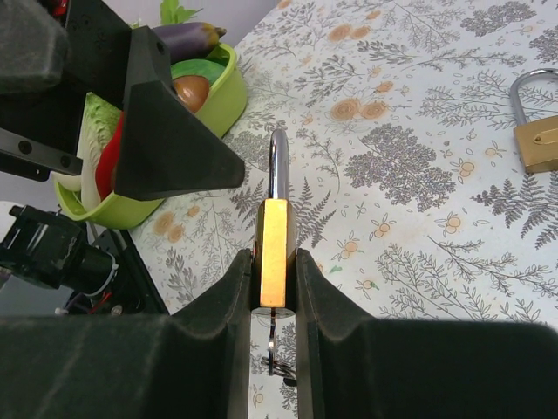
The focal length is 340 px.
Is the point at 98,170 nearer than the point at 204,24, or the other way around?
the point at 98,170

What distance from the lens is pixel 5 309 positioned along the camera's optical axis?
0.612 m

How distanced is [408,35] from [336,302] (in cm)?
48.1

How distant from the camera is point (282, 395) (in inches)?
11.59

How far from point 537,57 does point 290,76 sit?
322 millimetres

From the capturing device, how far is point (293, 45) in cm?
59.0

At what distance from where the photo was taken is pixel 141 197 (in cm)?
18.6

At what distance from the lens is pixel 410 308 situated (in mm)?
281

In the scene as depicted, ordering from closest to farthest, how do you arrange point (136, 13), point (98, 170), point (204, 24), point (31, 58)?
point (31, 58) → point (98, 170) → point (204, 24) → point (136, 13)

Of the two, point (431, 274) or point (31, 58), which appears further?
point (431, 274)

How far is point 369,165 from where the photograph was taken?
0.377m

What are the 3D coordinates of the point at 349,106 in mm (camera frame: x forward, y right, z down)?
(441, 90, -137)

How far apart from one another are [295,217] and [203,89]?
1.250ft

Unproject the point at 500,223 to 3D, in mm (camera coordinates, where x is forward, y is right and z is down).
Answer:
(280, 182, 9)

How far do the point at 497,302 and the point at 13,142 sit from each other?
12.25 inches

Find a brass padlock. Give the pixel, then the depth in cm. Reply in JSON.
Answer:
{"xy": [275, 229], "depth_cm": 12.2}

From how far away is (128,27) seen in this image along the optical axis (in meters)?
0.196

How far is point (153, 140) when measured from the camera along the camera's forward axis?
177mm
